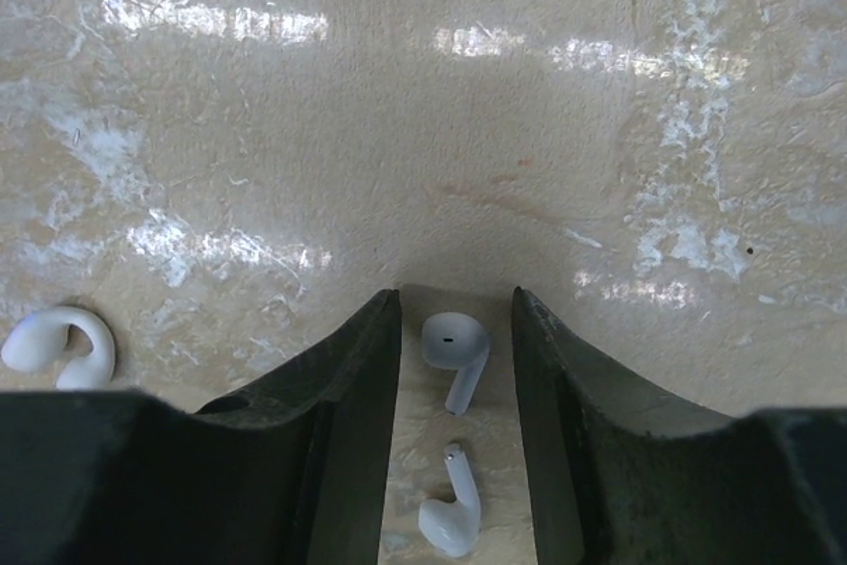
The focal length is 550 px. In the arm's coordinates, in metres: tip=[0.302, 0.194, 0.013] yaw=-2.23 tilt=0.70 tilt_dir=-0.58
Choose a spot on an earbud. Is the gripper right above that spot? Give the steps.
Earbud: at (35, 343)
Going straight down, the gripper lands at: (456, 299)
Gap right in the picture ≈ -0.114 m
Gap up in the picture ≈ -0.011 m
Picture right, in the arm's axes = (cos(yaw), sin(yaw)) = (cos(-2.23), sin(-2.23)) = (-0.612, -0.790)
Picture up, in the arm's axes = (-sin(yaw), cos(yaw)) = (0.790, -0.612)
Move = gap right × picture right + gap up × picture up = -0.114 × (-0.612, -0.790) + (-0.011) × (0.790, -0.612) = (0.061, 0.097) m
New position = tip + move = (0.302, 0.194) + (0.061, 0.097) = (0.363, 0.291) m
Length of the move = √(0.061² + 0.097²) = 0.115 m
Lined up (within 0.02 m)? 0.115 ≥ 0.02, so no
